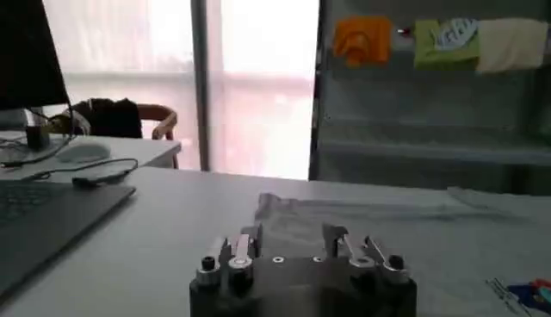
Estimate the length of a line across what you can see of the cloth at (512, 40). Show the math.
True span ≈ 15.2 cm
Endpoints: (512, 18), (512, 69)
Span in pixels = 69 − 18 = 51 px
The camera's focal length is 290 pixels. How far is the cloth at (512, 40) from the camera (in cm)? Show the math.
Distance from the camera = focal length × true span / span in pixels = 290 × 15.2 / 51 = 86.4 cm
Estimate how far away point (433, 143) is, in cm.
106.1
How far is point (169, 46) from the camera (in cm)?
168.0
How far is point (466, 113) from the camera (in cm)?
129.1
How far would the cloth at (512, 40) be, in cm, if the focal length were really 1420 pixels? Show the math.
Distance from the camera = focal length × true span / span in pixels = 1420 × 15.2 / 51 = 423.2 cm
